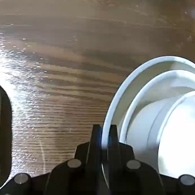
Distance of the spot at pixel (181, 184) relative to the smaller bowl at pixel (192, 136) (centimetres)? 6.5 cm
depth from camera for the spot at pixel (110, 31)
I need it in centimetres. 22.3 cm
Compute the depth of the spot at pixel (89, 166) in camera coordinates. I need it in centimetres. 7.8 cm
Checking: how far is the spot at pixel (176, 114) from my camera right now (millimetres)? 107 mm
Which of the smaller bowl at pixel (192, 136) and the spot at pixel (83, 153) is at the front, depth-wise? the spot at pixel (83, 153)
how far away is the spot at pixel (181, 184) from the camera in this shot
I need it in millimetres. 62 mm
